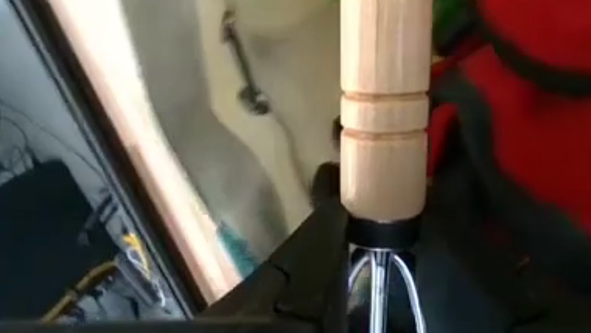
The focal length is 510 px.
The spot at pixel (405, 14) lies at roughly 8.6 centimeters from the camera.
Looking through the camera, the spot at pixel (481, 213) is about 10.3 centimeters away.
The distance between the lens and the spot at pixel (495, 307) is 6.1 centimeters.
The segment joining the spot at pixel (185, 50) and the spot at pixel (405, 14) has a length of 6.5 centimeters.
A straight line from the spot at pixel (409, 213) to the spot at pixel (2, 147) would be 294.6 centimeters long.
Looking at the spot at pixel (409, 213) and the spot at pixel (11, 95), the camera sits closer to the spot at pixel (409, 213).
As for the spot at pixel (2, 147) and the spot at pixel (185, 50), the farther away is the spot at pixel (2, 147).
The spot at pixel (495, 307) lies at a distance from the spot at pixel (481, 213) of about 4.4 centimeters.
